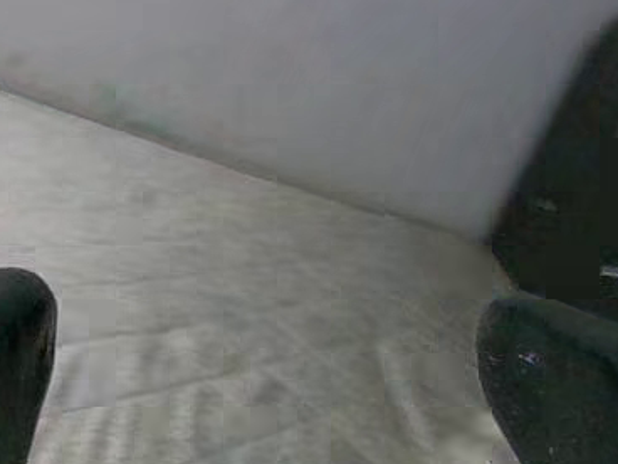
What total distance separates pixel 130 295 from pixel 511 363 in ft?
2.530

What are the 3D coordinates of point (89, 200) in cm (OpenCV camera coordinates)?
(-33.2, -4.8, 101.1)

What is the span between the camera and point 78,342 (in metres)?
0.706

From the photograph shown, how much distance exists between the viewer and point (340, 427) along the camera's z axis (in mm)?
750

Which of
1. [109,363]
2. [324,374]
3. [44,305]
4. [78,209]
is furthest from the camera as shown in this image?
[78,209]

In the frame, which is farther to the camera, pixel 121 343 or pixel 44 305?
pixel 121 343

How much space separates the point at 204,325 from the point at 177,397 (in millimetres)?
151

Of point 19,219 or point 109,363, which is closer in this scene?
point 109,363

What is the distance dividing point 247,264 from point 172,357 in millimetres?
292

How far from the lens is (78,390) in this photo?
0.640 meters

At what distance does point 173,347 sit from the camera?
0.761 m

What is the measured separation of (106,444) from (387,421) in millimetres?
340

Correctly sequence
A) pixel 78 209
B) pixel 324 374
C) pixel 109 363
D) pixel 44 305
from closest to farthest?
pixel 44 305
pixel 109 363
pixel 324 374
pixel 78 209

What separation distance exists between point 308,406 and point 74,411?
26.5cm

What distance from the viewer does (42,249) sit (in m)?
0.841

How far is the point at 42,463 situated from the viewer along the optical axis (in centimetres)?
54.5

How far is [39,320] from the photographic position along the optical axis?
0.297 feet

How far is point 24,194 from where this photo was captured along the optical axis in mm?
957

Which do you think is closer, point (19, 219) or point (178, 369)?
point (178, 369)

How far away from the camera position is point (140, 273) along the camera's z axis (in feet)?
2.880

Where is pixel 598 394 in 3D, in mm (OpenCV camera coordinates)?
(31, 18, 77)

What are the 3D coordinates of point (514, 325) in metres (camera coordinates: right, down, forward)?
(0.028, 0.013, 0.097)
